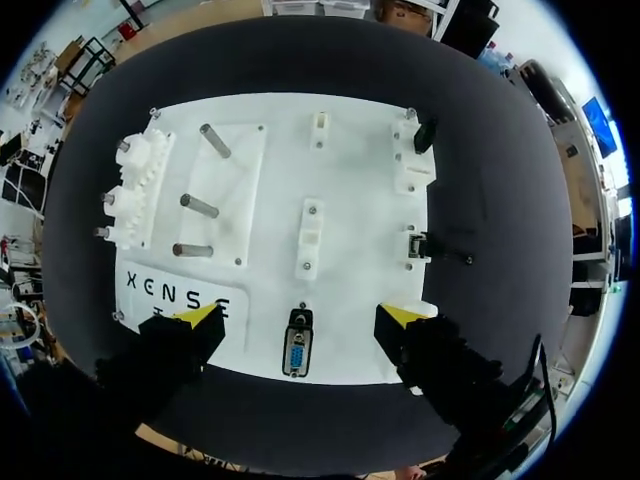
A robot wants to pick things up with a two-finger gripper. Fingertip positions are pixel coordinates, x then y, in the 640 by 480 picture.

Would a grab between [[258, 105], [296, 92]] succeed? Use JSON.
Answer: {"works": false, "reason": "misses"}

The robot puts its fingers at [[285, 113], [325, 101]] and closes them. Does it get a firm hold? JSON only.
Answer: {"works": false, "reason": "misses"}

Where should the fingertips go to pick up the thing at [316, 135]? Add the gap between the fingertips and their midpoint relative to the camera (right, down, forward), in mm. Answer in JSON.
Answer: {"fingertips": [[296, 131], [340, 131]], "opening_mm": 36, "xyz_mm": [9, -84, 160]}

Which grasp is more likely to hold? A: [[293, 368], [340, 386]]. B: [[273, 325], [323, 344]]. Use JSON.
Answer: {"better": "B", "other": "finger_hits_object"}

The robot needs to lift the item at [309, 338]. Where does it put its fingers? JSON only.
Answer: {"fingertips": [[271, 331], [327, 338]]}

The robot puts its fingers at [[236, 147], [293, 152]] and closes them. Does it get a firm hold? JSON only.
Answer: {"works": false, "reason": "finger_hits_object"}

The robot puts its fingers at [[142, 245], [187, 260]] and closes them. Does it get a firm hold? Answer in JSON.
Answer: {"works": false, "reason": "finger_hits_object"}

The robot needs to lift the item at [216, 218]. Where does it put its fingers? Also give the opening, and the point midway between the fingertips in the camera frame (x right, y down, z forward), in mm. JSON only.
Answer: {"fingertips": [[163, 224], [252, 232]], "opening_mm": 76, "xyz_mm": [-74, -4, 137]}

